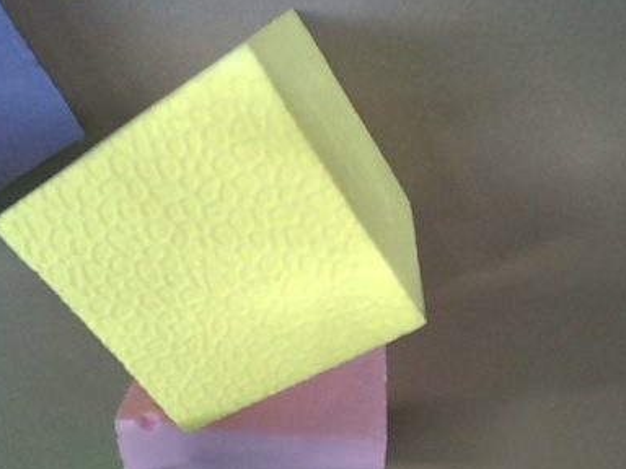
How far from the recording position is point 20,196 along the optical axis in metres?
0.19

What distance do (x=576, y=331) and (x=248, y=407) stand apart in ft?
0.35

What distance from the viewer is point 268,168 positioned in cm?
10.9

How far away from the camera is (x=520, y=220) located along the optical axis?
0.17 meters

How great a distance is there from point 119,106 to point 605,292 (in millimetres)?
146

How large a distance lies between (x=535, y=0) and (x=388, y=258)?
0.263 feet

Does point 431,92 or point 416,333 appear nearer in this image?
point 431,92

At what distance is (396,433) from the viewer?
8.32 inches

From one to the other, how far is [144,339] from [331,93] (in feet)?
0.22

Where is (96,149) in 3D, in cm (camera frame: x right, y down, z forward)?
(-3.6, -1.4, 11.1)

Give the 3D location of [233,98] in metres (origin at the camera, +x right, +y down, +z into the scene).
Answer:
(-0.012, -0.021, 0.104)

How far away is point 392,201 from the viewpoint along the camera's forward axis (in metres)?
0.15

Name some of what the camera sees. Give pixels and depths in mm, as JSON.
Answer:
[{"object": "yellow matte cube", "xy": [216, 232], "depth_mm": 114}]

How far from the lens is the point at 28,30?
0.17m

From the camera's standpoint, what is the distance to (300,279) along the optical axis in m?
0.12

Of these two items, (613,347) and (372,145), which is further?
(613,347)

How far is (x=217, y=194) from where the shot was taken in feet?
0.37

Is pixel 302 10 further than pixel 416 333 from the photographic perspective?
No
